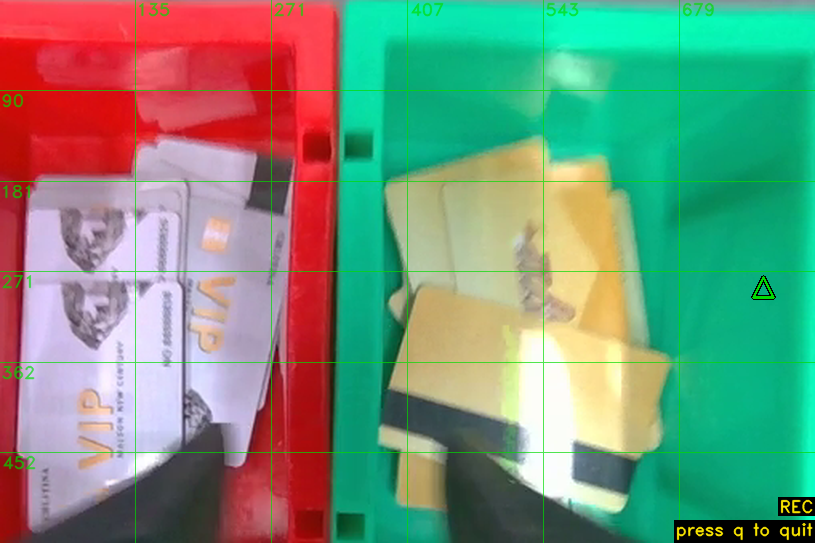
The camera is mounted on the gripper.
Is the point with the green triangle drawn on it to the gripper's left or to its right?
right

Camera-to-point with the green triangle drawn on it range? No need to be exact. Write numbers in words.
one hundred eighty millimetres

